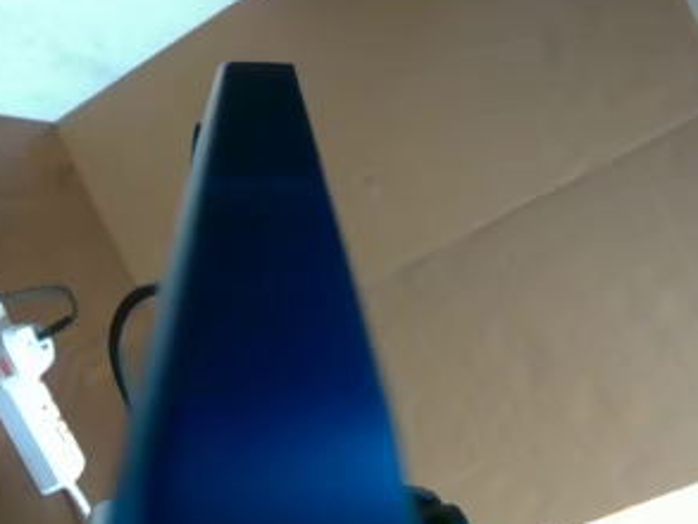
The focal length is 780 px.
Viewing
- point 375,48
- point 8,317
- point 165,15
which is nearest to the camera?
point 8,317

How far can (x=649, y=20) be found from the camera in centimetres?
93.7

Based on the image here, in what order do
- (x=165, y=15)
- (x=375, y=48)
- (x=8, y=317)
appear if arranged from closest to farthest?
(x=8, y=317), (x=165, y=15), (x=375, y=48)

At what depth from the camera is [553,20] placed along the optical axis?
0.951 meters

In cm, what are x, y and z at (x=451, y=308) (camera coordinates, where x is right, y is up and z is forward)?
(12.7, -6.0, 102.6)

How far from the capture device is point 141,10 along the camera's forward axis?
0.868 metres

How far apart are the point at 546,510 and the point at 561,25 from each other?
60.6 centimetres

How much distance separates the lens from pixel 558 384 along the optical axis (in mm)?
1020

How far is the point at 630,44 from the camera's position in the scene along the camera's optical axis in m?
0.944

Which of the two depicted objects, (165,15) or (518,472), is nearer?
(165,15)

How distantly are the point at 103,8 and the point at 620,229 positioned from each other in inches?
25.63

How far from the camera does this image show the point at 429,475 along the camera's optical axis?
1059 mm

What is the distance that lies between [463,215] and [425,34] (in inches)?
8.95

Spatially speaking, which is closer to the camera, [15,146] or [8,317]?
[8,317]

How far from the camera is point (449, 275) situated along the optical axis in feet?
3.346

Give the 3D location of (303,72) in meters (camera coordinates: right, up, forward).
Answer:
(-0.062, 0.243, 1.003)

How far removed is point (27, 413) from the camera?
65.8 cm

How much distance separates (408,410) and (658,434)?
0.304m

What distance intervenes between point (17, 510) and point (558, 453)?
26.88 inches

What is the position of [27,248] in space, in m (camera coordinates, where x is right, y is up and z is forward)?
(-0.369, 0.016, 0.846)

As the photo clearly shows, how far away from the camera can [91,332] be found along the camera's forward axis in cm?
89.3

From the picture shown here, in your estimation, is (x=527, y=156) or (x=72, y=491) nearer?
(x=72, y=491)

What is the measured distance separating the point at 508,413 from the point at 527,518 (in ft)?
0.467
